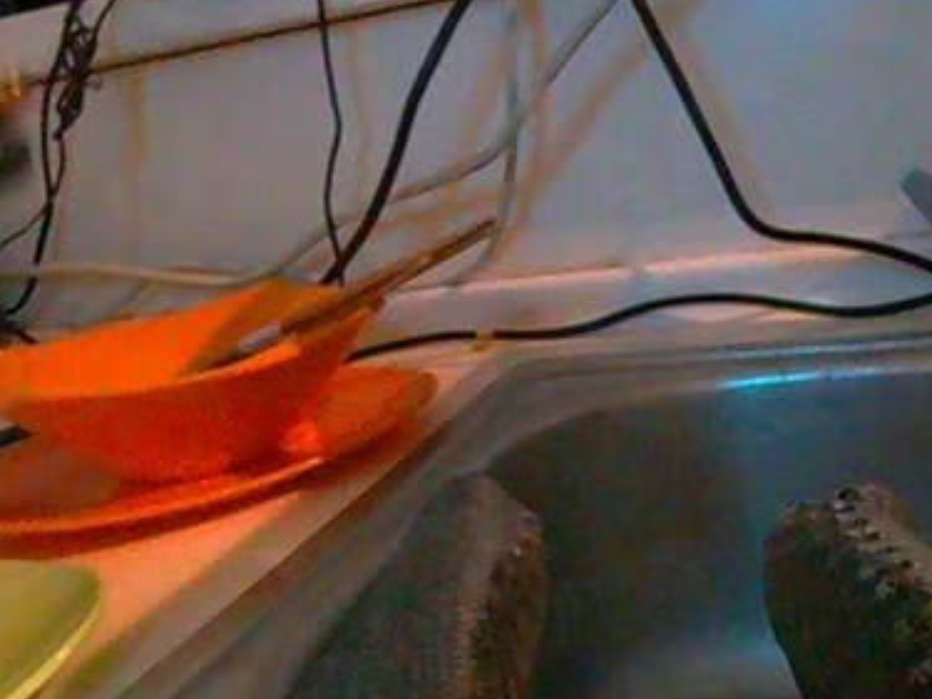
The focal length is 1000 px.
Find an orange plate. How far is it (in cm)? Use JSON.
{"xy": [31, 491], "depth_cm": 46.0}
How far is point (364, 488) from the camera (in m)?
0.423
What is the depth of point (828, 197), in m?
0.530
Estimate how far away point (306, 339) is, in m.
0.424
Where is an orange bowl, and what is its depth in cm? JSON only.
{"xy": [135, 436], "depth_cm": 41.7}
